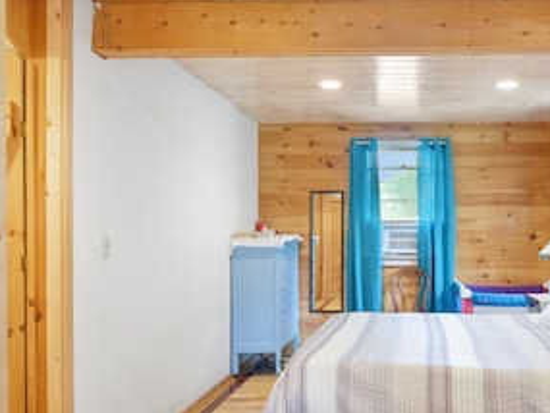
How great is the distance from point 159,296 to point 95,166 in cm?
95

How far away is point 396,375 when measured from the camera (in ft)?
6.94

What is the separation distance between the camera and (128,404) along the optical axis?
302 centimetres

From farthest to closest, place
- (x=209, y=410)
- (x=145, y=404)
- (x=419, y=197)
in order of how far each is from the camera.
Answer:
(x=419, y=197)
(x=209, y=410)
(x=145, y=404)

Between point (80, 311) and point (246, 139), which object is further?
point (246, 139)

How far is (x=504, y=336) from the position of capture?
2634mm

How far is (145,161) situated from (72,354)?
46.6 inches

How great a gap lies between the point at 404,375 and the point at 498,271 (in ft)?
11.0

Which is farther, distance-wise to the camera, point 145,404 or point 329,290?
point 329,290

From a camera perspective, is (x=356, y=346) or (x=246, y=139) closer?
(x=356, y=346)

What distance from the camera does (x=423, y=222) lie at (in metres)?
5.17

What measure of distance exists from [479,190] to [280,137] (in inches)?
81.8

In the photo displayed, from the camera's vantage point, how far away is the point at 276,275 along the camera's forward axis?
184 inches

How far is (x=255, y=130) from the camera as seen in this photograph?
5.61 m

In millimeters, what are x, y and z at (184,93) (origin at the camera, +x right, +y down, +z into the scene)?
(-550, -736, 3926)

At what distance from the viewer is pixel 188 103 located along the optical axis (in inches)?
157

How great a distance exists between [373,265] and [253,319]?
4.41ft

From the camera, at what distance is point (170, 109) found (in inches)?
146

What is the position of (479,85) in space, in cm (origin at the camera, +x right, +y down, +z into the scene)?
(157, -92, 395)

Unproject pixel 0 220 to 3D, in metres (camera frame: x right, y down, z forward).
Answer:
(-0.47, 0.03, 1.11)

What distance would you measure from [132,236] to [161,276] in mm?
420

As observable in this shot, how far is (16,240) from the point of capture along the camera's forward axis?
2.61 metres

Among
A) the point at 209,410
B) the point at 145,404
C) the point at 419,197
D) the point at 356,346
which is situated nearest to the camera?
the point at 356,346
